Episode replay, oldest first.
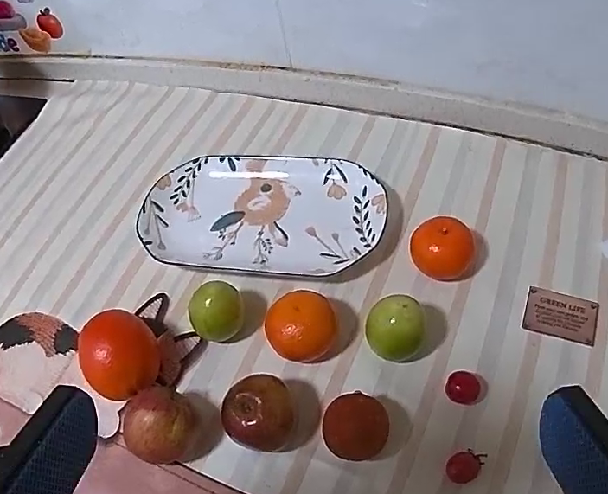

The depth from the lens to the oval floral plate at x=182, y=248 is 0.573 m.
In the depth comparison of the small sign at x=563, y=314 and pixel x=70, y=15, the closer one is the small sign at x=563, y=314.
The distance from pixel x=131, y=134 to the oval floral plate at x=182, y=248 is 0.247 m.
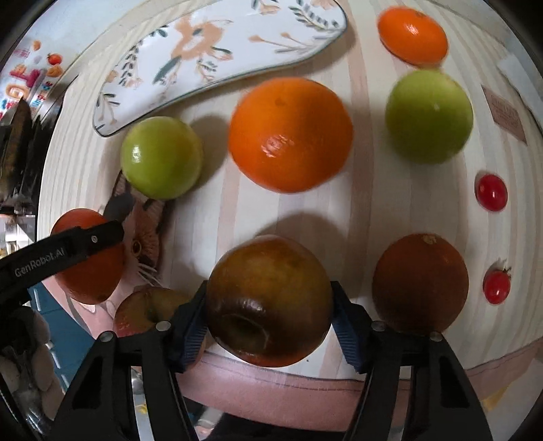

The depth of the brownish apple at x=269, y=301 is 0.077 m.
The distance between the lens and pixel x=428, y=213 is 0.108 m.
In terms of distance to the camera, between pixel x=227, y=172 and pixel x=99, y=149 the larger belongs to pixel x=99, y=149.
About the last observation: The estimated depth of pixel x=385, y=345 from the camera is 0.060 m.
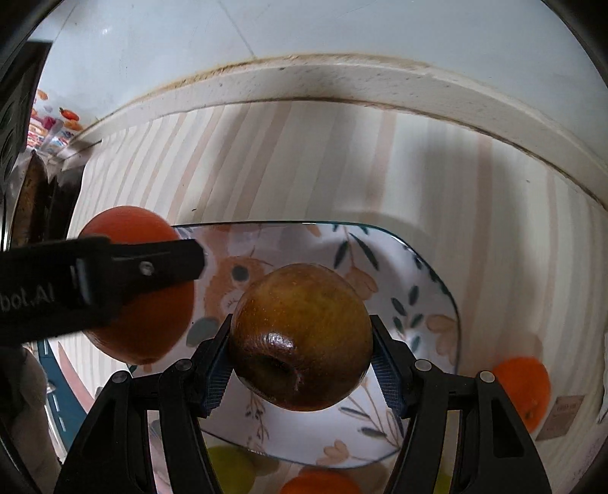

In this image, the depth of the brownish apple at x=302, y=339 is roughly 0.075 m.
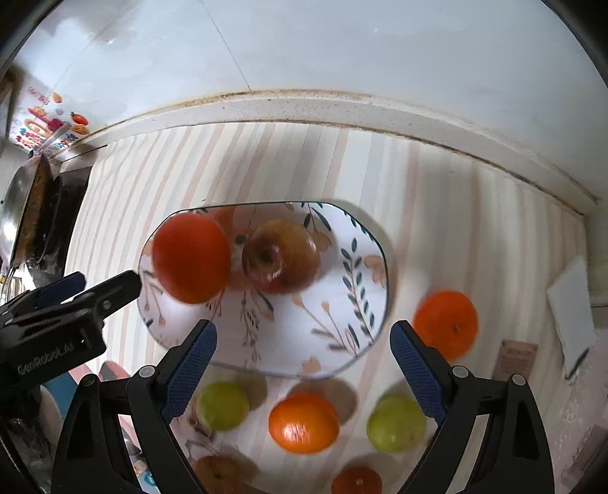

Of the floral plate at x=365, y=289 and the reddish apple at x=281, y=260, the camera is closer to the reddish apple.
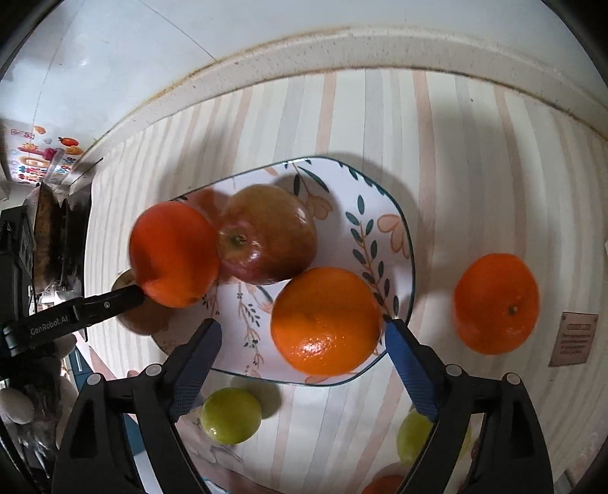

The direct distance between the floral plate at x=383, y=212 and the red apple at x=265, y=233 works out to 0.072 m.
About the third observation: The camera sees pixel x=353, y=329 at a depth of 0.082 m.
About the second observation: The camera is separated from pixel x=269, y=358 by 0.081 m.
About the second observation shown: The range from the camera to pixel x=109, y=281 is 0.126 m.
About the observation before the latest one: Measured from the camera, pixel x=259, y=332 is 0.217 m away.
